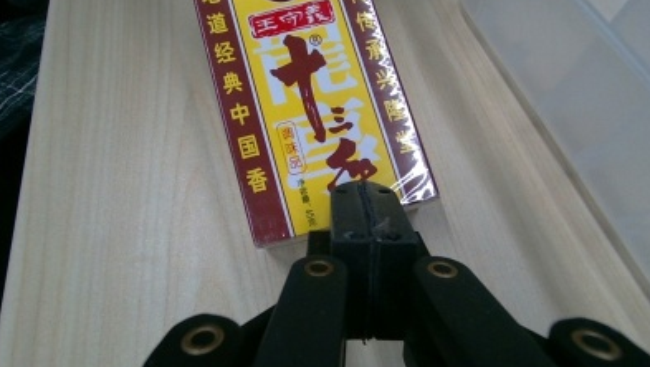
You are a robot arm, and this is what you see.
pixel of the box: <305, 101>
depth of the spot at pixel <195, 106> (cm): 15
